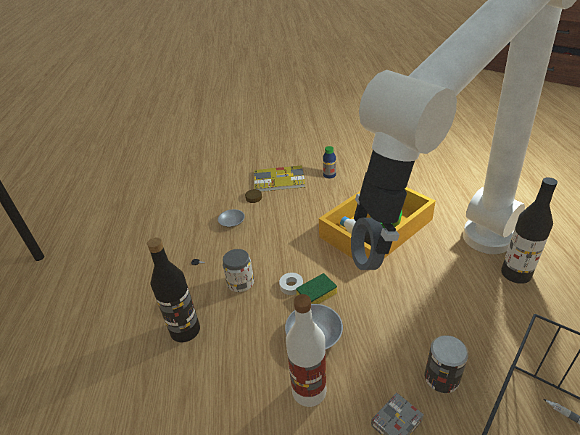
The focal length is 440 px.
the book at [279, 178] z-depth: 1596 mm
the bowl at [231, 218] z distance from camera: 1454 mm
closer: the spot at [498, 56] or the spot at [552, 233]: the spot at [552, 233]
